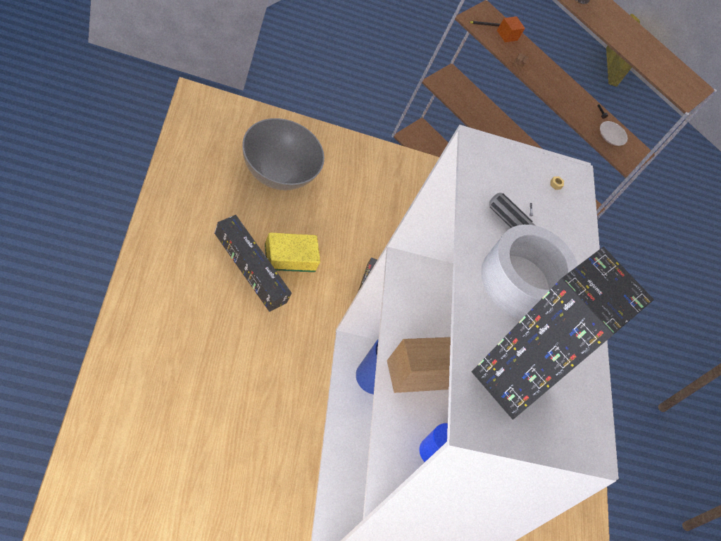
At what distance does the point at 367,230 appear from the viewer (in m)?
1.799

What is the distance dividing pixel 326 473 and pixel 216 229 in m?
0.510

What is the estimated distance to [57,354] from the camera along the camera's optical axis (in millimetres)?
2274

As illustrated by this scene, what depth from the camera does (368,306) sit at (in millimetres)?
1563

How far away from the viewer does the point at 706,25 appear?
335.9 centimetres

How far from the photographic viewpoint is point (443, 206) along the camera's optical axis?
1.307 meters

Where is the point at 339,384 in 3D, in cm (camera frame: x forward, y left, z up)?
(158.5, 3.9, -20.8)

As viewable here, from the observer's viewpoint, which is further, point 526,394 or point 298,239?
point 298,239

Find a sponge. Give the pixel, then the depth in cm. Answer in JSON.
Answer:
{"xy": [293, 252], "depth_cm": 166.6}

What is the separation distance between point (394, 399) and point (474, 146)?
15.07 inches

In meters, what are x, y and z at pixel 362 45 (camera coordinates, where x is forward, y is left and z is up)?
(3.253, -0.009, 0.844)

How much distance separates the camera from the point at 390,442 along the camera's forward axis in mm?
1225

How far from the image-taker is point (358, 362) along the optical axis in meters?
1.621

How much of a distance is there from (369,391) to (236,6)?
153.7 cm

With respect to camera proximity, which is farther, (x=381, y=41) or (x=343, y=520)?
(x=381, y=41)

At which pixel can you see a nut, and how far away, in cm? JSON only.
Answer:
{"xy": [559, 182], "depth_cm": 116.6}

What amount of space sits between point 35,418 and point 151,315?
81.5cm

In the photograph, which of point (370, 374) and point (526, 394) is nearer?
point (526, 394)

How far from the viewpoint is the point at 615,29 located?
2.333m
